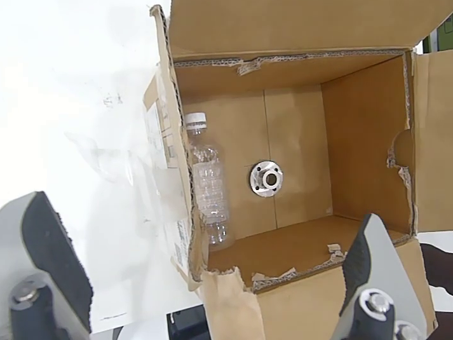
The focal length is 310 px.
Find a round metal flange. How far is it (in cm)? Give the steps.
Location: (264, 176)
Opposite edges: (266, 160), (266, 196)
Size in pixels = 196 - 160 = 36 px
True size ≈ 5.6 cm
Distance = focal length × true size / size in pixels = 310 × 5.6 / 36 = 48.2 cm
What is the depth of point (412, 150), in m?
0.375
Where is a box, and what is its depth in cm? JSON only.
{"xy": [298, 16], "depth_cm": 25.4}
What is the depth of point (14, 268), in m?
0.083
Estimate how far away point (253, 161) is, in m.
0.473
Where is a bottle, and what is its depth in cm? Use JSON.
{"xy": [208, 170], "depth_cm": 41.2}
